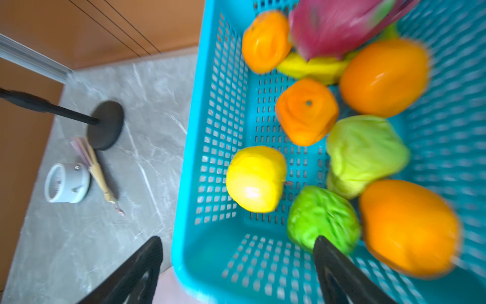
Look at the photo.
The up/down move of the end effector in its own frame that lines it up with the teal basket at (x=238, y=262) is 0.09 meters down.
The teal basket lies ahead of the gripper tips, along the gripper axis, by 0.05 meters.
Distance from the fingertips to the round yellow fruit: 0.10 meters.
